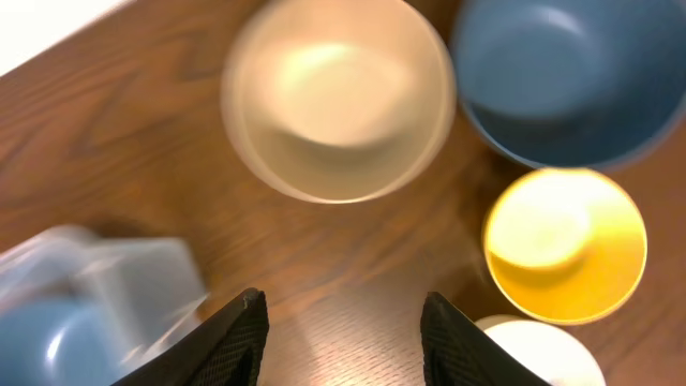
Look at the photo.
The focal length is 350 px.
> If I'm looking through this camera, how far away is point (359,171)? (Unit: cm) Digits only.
31.6
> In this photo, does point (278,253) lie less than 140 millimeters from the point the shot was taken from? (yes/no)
no
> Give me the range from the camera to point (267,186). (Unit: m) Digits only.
0.330
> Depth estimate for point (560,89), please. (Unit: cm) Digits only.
30.6
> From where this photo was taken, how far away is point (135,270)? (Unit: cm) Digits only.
33.8
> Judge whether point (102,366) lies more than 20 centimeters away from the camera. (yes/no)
yes
